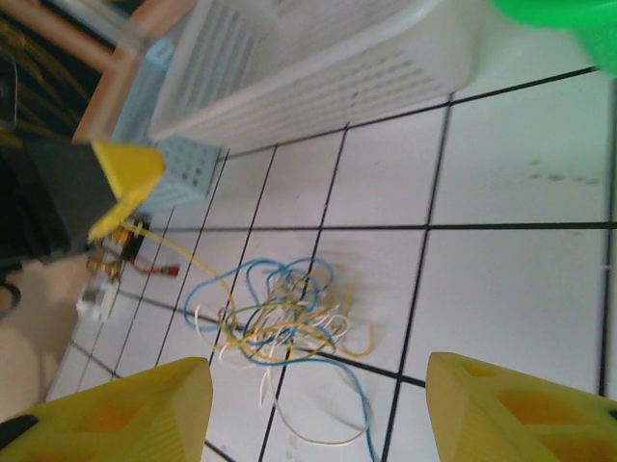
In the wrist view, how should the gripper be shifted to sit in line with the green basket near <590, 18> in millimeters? right: 102 mm / up: 82 mm
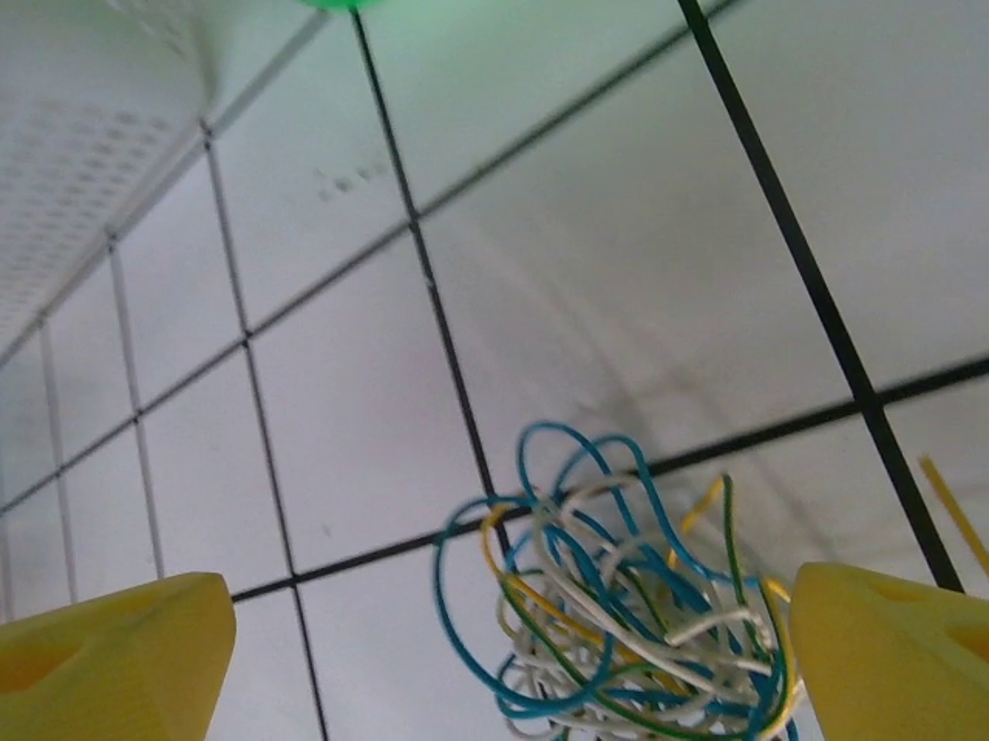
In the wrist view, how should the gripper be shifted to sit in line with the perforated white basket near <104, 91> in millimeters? left: 151 mm / up: 67 mm
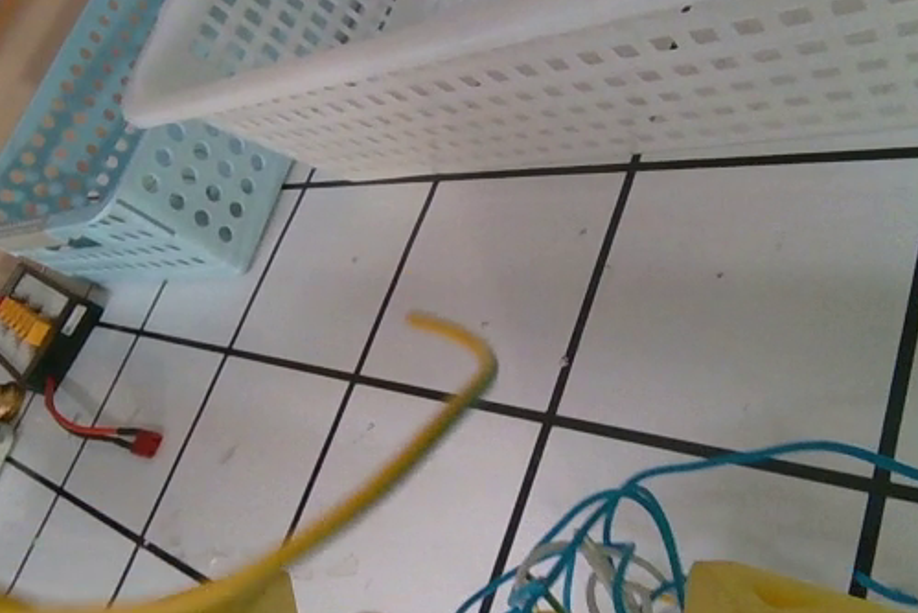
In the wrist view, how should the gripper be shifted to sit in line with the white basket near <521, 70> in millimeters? right: 12 mm / up: 48 mm
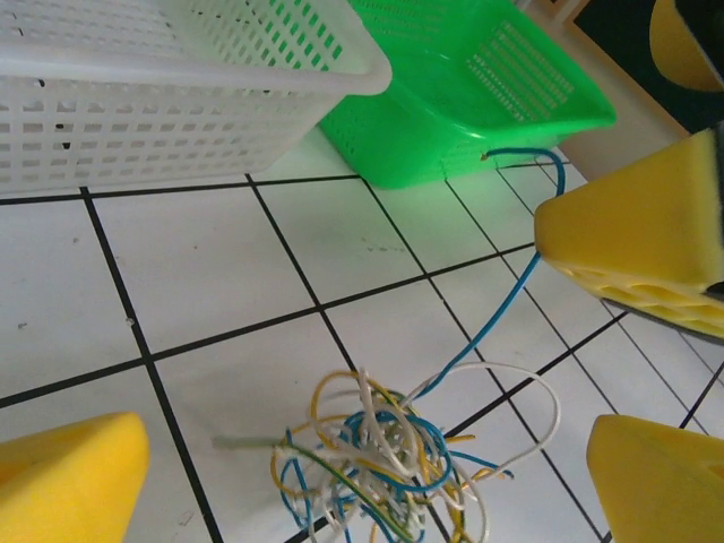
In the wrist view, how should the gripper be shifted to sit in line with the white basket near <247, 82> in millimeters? left: 49 mm / up: 62 mm
